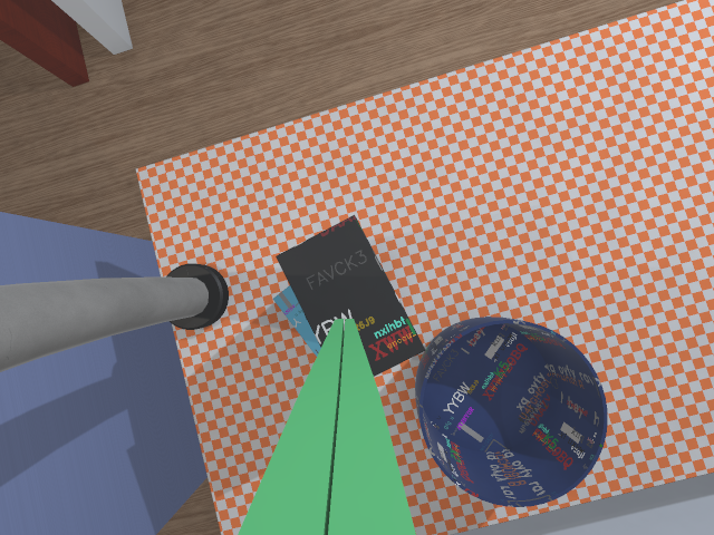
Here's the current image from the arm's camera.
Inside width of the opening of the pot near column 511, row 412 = 7.1 in
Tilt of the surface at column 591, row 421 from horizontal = 89 degrees
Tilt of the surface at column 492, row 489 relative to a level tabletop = 89 degrees
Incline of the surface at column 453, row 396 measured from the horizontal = 0 degrees
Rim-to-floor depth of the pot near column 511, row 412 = 3.4 in
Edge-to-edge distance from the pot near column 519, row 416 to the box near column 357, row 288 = 1.2 in
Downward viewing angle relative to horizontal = 85 degrees
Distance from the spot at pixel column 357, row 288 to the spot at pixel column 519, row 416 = 12.1 in
